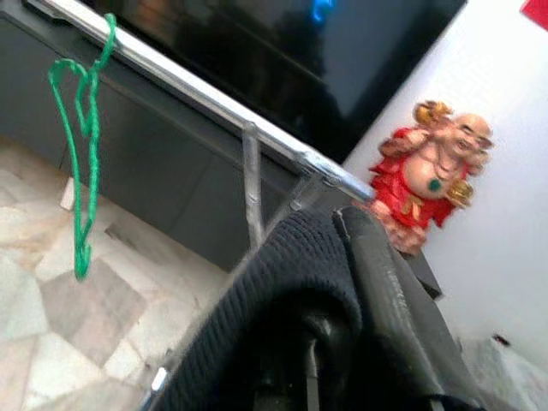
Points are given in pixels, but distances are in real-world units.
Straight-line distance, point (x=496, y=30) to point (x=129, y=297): 1389 mm.
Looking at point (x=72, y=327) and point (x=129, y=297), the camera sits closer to point (x=72, y=327).
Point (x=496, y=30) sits 1044 mm from the camera.
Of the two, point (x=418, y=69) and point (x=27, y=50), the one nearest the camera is point (x=27, y=50).
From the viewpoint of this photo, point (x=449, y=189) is 1055 mm away.
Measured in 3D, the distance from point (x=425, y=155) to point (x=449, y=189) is 128 mm.
